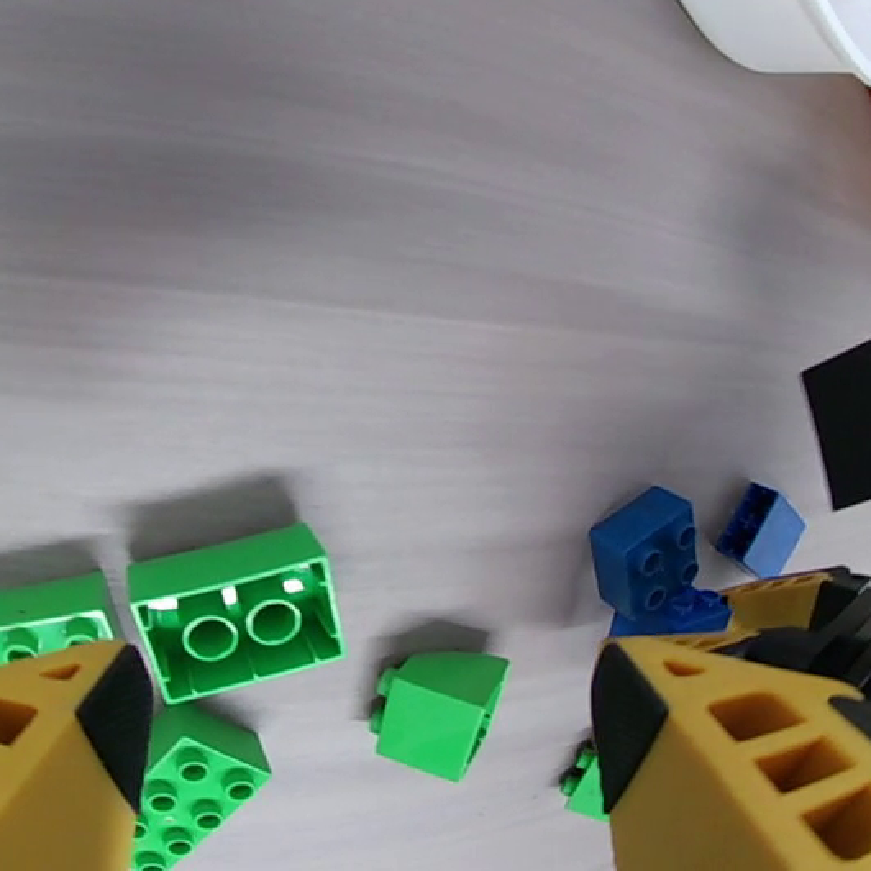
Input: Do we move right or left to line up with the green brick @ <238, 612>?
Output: left
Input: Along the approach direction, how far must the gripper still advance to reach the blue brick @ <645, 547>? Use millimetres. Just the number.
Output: 90
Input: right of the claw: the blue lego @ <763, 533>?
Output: Yes
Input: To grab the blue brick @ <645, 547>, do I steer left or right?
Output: right
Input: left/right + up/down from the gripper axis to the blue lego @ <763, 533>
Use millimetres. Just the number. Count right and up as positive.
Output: 161, -83
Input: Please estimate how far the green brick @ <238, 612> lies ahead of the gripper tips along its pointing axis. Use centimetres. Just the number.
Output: 5.6
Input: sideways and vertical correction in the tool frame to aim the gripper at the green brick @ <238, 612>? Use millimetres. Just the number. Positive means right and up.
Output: -30, -45
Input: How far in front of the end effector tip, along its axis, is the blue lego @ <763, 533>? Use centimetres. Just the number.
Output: 11.2
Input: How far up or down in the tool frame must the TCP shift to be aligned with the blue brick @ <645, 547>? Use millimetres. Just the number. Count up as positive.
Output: -61
